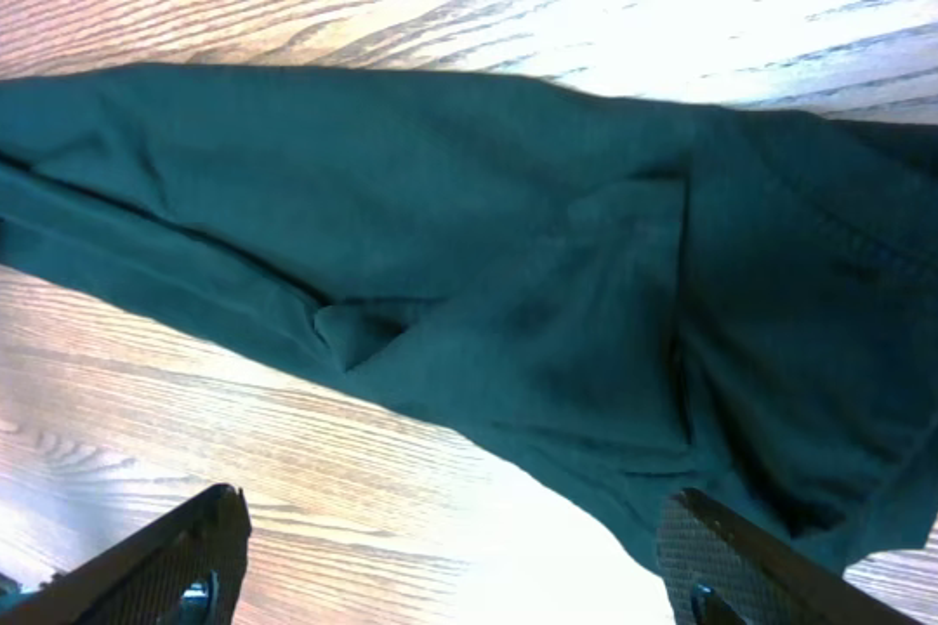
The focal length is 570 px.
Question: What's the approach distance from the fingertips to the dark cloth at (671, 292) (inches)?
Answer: Around 4.1 inches forward.

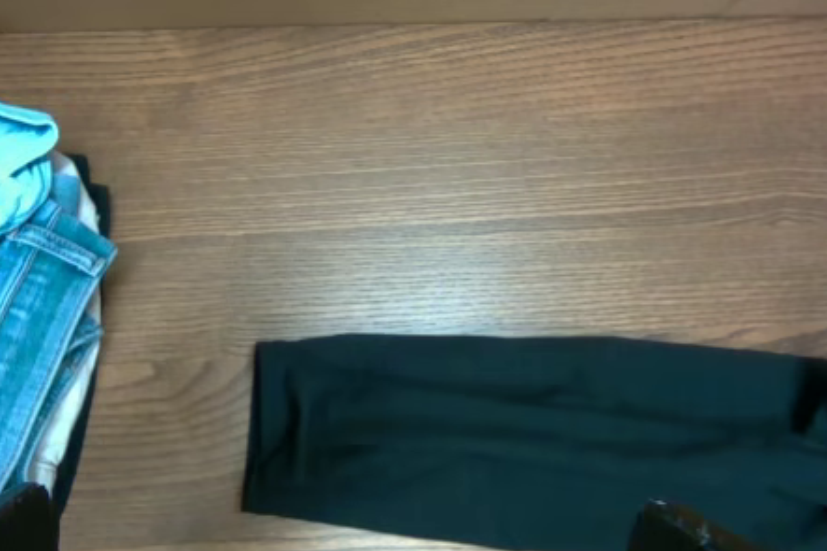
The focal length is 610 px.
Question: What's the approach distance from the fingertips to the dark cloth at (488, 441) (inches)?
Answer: Around 10.7 inches forward.

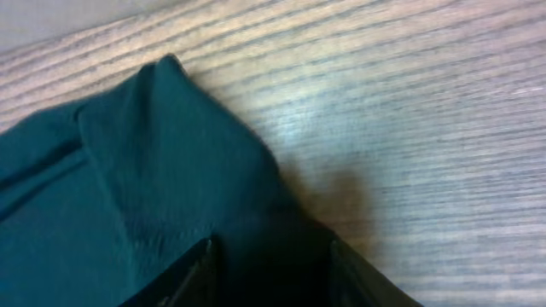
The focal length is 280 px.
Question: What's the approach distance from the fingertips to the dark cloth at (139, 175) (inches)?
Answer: Around 1.3 inches forward.

